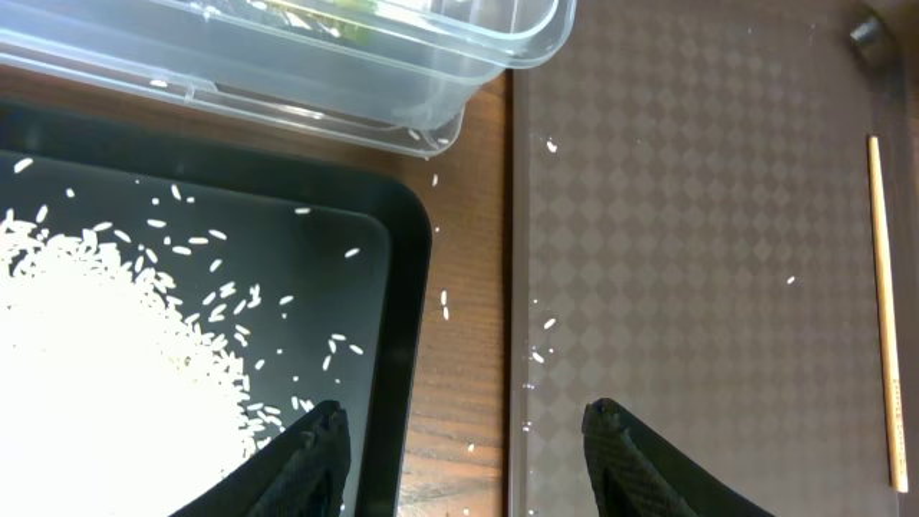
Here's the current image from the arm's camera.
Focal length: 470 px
fingertips to the black tray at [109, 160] along approach axis - 11.4 centimetres
horizontal and vertical end effector correction for the black tray - Left 14.2 centimetres, up 2.6 centimetres
